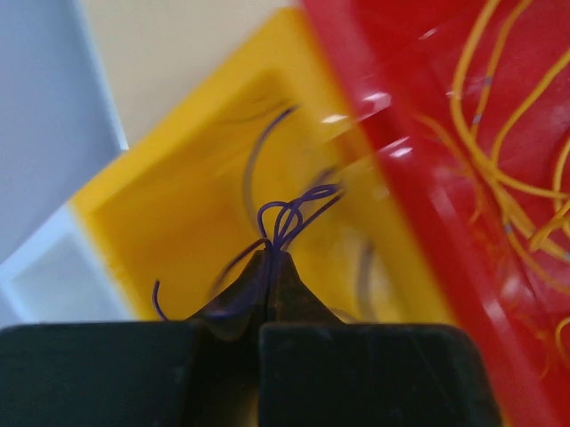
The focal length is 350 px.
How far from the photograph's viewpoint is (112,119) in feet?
0.736

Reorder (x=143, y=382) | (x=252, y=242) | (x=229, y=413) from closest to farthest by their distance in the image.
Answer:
(x=143, y=382) < (x=229, y=413) < (x=252, y=242)

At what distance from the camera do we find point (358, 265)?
178mm

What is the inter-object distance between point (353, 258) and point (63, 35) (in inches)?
10.09

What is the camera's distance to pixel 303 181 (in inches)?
6.93

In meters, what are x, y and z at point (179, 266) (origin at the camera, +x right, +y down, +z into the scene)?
(-0.051, 0.023, 0.166)

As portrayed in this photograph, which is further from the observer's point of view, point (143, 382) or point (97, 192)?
point (97, 192)

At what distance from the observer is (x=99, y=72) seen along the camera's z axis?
8.40 inches

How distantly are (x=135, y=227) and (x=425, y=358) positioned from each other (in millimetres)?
147

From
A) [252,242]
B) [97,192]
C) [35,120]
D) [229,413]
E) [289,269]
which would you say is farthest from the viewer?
[35,120]

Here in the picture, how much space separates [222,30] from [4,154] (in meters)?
0.174

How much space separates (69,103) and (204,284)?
0.601ft

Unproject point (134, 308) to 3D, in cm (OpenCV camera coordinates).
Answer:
(-6.3, 3.7, 14.3)

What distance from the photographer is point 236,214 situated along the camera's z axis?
0.649 ft

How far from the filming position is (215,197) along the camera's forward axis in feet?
0.624

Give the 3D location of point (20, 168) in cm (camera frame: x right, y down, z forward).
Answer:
(-18.3, -3.4, 23.6)

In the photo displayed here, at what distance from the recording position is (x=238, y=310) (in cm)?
8.3

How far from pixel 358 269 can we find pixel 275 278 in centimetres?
8.3

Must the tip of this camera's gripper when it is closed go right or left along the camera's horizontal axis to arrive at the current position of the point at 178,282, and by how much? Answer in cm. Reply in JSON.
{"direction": "left", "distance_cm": 4.5}

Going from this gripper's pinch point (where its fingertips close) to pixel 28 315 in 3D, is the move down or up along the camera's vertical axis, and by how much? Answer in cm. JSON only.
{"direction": "down", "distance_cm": 4.5}

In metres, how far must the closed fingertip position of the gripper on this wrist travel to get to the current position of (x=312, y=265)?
0.044

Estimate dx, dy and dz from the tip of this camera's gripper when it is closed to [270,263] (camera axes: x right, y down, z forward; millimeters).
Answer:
(0, 0, -27)

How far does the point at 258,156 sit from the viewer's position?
0.180 metres

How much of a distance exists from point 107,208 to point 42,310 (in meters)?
0.130

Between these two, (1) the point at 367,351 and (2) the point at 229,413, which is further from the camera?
(2) the point at 229,413

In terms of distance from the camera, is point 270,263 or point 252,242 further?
point 252,242

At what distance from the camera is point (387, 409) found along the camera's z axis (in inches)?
1.14
